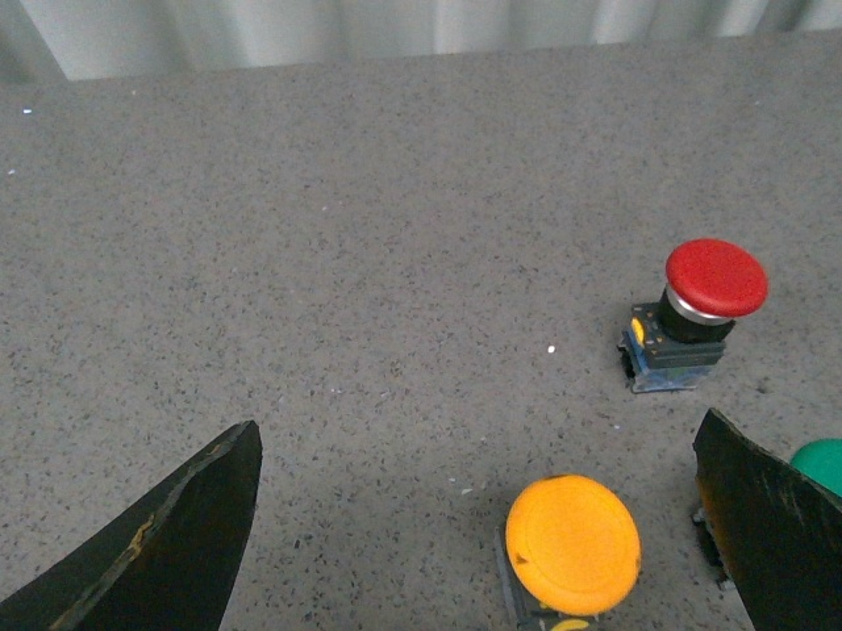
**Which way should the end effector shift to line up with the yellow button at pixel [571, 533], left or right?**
right

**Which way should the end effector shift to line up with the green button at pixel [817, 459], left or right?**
right

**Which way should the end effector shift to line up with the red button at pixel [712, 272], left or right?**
right

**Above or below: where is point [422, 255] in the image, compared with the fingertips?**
above

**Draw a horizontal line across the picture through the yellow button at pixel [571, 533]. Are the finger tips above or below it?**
above

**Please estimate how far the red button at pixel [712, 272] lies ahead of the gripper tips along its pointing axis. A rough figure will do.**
0.11m

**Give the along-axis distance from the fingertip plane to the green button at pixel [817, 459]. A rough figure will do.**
0.04m

